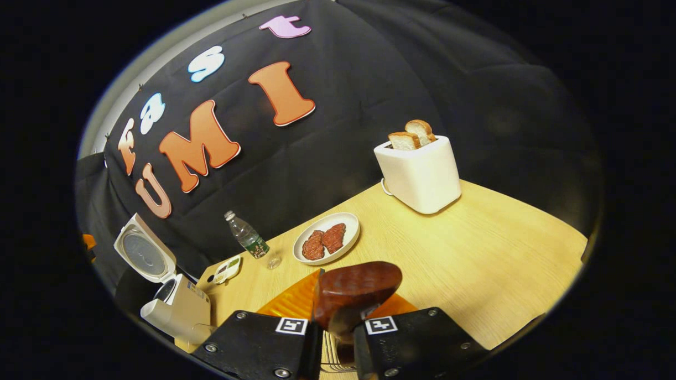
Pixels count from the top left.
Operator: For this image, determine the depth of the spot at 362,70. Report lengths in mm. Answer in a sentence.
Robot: The distance between the lens and the spot at 362,70 is 535 mm.
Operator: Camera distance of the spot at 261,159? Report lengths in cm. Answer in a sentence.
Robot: The spot at 261,159 sits 58.8 cm from the camera.
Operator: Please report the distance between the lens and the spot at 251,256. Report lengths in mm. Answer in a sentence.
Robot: The distance from the camera to the spot at 251,256 is 586 mm.
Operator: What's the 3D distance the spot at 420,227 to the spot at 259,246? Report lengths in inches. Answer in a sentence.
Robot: The distance separating the spot at 420,227 and the spot at 259,246 is roughly 15.9 in.
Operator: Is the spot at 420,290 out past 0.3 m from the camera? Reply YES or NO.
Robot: NO
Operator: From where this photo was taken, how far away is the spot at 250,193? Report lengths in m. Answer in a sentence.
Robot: The spot at 250,193 is at a depth of 0.620 m.
